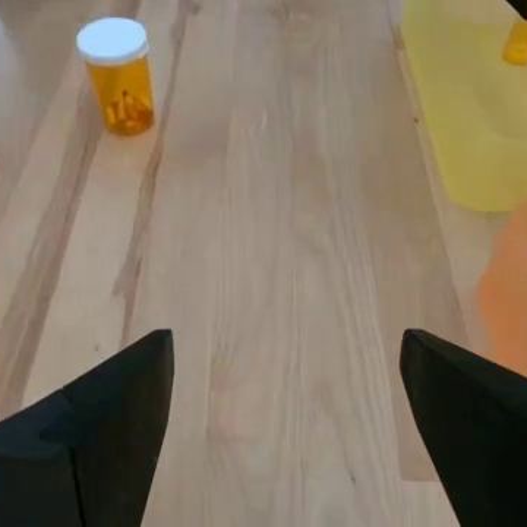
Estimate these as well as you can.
Input: Is the bottle at pixel x=113, y=37 left or right of the robot hand?
A) left
B) right
Output: A) left
Input: How far ahead of the fingertips is the bottle at pixel x=113, y=37, measured along the gripper's pointing direction?
A) 0.455 m
B) 0.238 m
C) 0.124 m
D) 0.871 m
Output: B) 0.238 m
Input: Robot, how far up or down in your own frame do you need to shift to line up with the bottle at pixel x=113, y=37?
A) 0.087 m down
B) 0.087 m up
Output: B) 0.087 m up
